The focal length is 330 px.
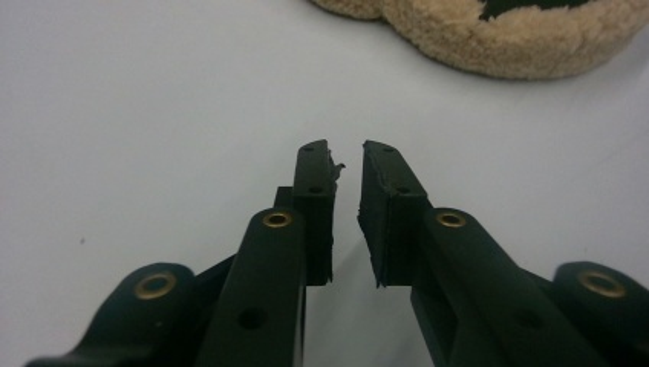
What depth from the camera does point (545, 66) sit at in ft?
0.507

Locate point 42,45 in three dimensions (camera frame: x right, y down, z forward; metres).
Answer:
(-0.183, -0.090, 0.214)

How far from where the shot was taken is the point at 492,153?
14.3 centimetres

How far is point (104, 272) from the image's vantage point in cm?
12.8

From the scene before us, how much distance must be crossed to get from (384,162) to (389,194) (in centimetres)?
1.7

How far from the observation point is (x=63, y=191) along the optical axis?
150 mm

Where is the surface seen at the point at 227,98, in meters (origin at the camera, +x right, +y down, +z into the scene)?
(-0.050, -0.044, 0.174)

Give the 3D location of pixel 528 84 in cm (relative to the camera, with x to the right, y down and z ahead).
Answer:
(10.2, -4.9, 16.3)

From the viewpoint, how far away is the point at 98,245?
13.4cm

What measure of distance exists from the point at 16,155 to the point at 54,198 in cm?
4.0

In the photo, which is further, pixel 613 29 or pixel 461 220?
pixel 613 29

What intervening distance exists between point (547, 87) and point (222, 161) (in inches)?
6.31

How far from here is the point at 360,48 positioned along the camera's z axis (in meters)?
0.188

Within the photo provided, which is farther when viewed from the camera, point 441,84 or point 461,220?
point 441,84

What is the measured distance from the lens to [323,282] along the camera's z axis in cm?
8.1

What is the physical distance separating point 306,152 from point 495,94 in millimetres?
114

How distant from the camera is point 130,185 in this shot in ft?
0.490

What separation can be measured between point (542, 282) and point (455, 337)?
0.067 ft

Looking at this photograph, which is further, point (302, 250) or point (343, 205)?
point (343, 205)

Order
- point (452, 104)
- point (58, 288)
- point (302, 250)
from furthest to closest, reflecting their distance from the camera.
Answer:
point (452, 104) → point (58, 288) → point (302, 250)

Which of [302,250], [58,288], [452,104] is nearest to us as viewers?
[302,250]

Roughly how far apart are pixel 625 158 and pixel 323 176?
135 mm

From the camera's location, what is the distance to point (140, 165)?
155mm
